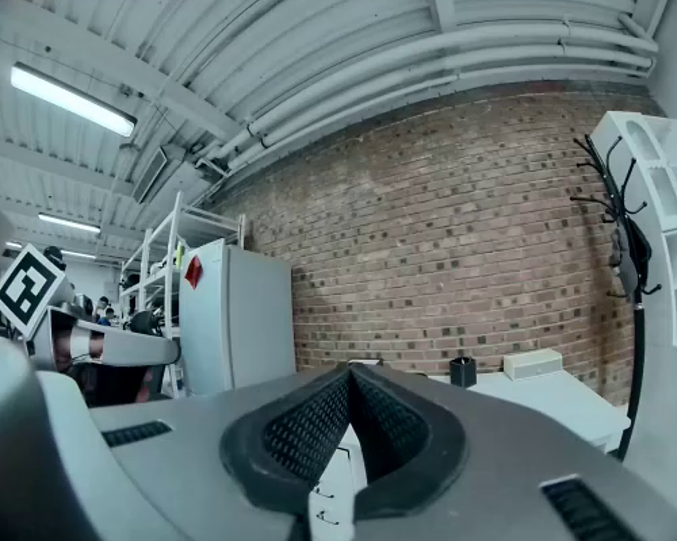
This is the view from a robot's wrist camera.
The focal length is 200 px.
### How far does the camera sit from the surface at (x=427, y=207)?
Approx. 1091 mm

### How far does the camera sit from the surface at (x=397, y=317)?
Approx. 1108 mm

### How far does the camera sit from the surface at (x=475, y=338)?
Approx. 892 mm

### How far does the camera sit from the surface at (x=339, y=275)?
Approx. 1322 mm

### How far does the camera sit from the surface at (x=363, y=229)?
Approx. 1275 mm

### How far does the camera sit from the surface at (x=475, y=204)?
Approx. 957 mm

